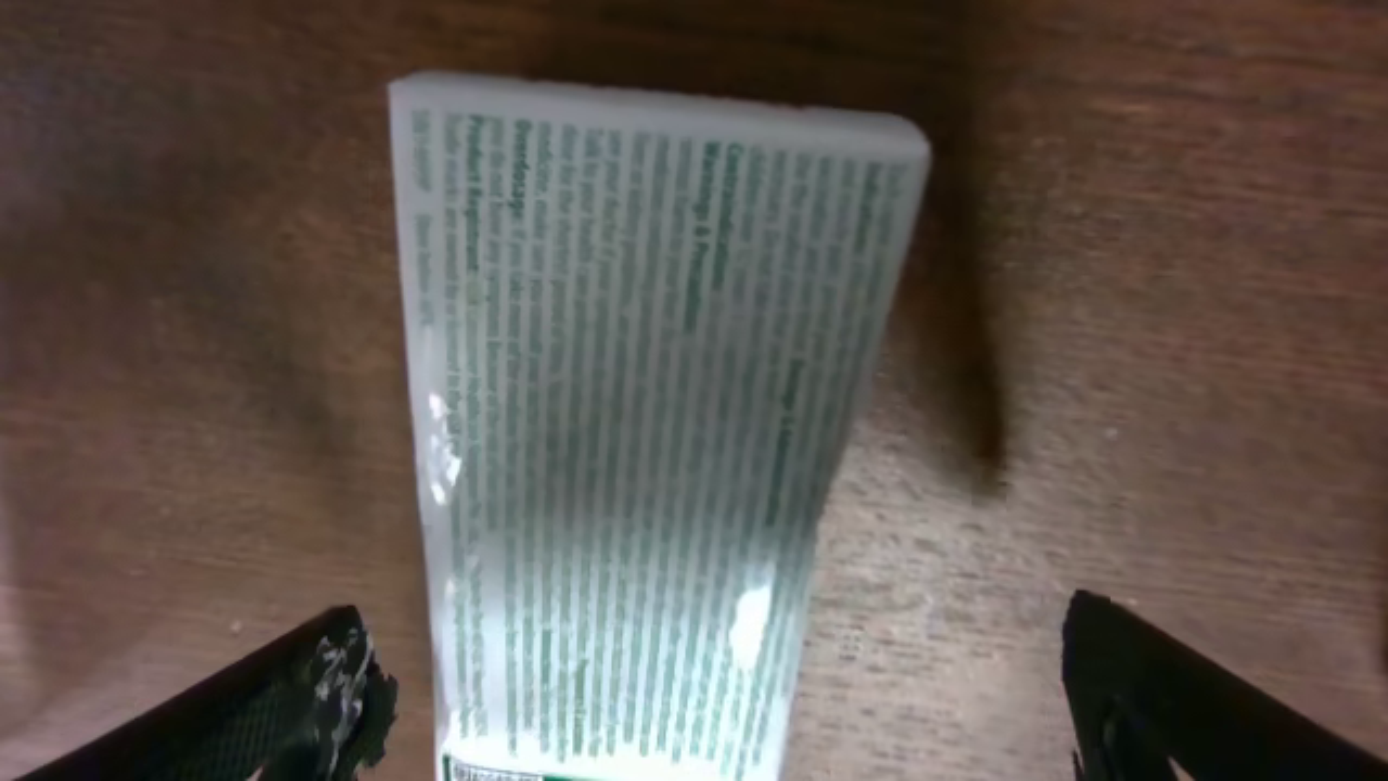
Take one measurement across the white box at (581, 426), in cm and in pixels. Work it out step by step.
True size ~ 4.6 cm
Edges: (413, 426), (849, 426)
Apparent size = 849 - 413 = 436 px
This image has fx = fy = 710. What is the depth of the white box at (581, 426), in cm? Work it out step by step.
Distance = focal length * true size / apparent size = 710 * 4.6 / 436 = 7.5 cm
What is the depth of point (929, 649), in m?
0.123
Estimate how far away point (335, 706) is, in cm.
8.8
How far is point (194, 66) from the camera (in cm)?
8.9
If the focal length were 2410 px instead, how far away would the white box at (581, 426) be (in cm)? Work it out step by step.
Distance = focal length * true size / apparent size = 2410 * 4.6 / 436 = 25.4 cm
